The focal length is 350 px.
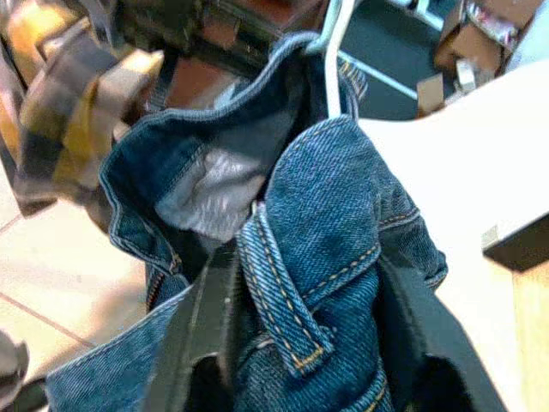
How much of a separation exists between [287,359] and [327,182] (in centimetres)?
4.1

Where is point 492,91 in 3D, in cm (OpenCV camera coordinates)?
(54.8, -27.6, 86.9)

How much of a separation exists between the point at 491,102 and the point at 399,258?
96.3 cm

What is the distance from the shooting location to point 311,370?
74mm

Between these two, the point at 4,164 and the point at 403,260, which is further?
the point at 4,164

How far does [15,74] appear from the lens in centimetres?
38.8

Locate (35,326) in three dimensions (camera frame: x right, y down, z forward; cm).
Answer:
(-58.7, 30.7, 85.0)

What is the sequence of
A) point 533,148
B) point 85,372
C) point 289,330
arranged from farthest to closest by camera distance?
point 533,148 → point 85,372 → point 289,330

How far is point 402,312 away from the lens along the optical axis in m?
0.07

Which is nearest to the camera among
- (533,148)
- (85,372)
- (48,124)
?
(85,372)

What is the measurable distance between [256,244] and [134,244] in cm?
8.9

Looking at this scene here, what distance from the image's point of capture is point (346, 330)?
0.08 meters

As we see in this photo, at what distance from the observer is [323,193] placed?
0.08 metres

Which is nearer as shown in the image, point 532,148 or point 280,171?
point 280,171

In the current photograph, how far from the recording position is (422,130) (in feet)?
3.23

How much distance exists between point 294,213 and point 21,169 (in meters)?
0.49

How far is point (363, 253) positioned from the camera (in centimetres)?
8.0

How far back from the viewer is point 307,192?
0.270 feet

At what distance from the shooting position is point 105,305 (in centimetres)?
92.8

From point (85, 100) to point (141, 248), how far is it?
0.33 m

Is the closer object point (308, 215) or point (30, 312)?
point (308, 215)

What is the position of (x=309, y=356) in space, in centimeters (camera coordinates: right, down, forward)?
(0.7, 3.3, 7.4)
